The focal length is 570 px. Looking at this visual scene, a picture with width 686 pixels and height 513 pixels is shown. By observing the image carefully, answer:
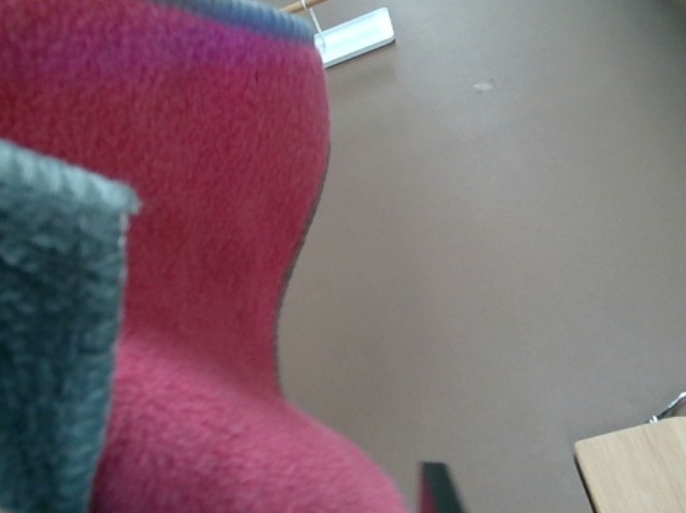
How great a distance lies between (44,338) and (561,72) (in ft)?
2.446

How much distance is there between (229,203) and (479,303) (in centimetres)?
45.8

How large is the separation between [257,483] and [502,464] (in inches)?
15.65

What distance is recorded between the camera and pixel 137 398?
0.102m

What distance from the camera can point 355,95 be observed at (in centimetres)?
84.8

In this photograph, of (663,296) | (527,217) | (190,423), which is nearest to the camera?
(190,423)

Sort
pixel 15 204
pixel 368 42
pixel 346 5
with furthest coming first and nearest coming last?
pixel 346 5 → pixel 368 42 → pixel 15 204

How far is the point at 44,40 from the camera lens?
99 millimetres

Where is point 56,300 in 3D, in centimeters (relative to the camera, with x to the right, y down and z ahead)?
(-4.5, 0.7, 8.7)

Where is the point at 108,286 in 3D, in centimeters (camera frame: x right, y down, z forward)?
(-3.7, 0.5, 8.8)

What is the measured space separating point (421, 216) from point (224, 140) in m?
0.539

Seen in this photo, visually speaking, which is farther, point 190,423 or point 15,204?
point 190,423

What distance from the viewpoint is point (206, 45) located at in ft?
0.391

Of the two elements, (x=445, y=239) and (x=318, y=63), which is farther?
(x=445, y=239)

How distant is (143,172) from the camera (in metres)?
0.115

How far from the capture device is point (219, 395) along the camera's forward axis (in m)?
0.113

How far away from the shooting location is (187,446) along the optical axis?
4.03 inches

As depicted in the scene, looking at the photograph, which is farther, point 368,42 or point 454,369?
point 368,42

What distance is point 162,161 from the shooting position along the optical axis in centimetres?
11.7

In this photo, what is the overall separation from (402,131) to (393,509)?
67.5cm

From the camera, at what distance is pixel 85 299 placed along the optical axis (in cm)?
8.8

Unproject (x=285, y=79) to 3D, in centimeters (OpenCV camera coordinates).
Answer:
(-1.3, -4.1, 13.2)
